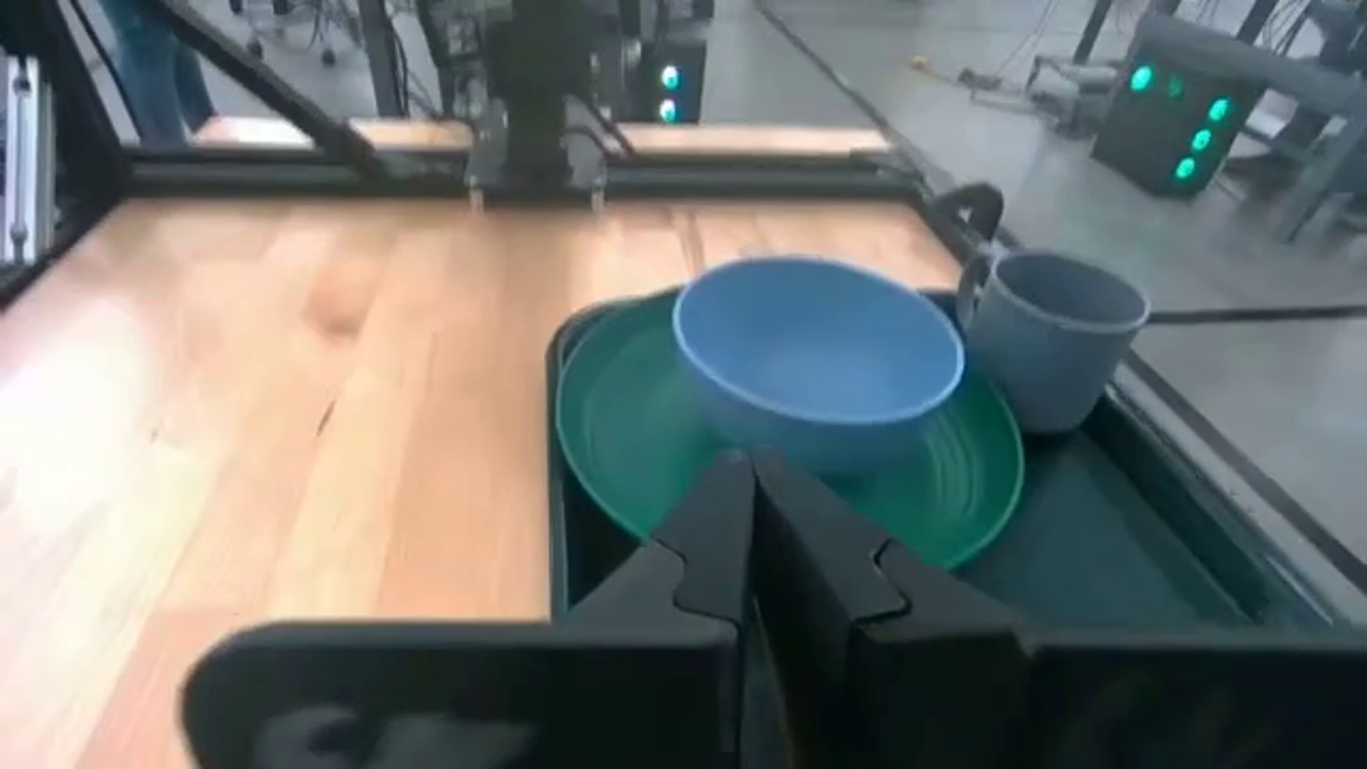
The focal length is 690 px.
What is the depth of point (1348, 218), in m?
3.019
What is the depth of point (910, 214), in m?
0.676
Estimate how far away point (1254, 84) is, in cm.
277.0
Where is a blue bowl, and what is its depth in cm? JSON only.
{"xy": [823, 351], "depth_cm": 42.1}
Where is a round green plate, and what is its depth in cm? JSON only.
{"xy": [637, 441], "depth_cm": 38.8}
